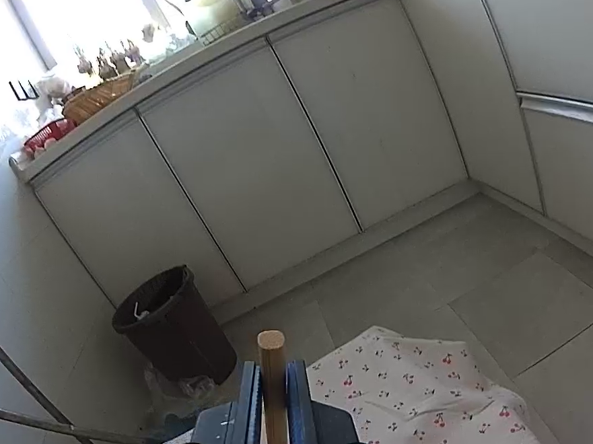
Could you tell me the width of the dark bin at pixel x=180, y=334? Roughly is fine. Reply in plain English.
209 mm or so.
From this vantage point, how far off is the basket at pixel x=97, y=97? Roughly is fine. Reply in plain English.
About 1082 mm from the camera.
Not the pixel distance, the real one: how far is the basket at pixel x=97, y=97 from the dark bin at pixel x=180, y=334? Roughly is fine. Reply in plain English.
It comes to 741 mm.
